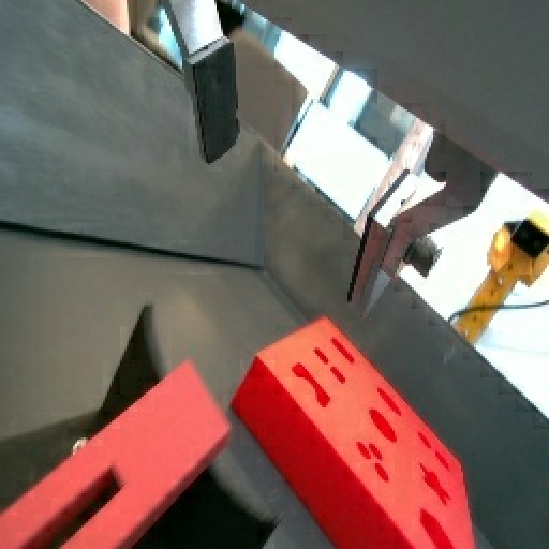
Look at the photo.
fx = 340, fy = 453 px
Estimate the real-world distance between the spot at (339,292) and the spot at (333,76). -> ~237.2cm.
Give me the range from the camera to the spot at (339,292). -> ~58.9cm.
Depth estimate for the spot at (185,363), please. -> ~18.7cm.
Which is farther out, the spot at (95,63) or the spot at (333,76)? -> The spot at (333,76).
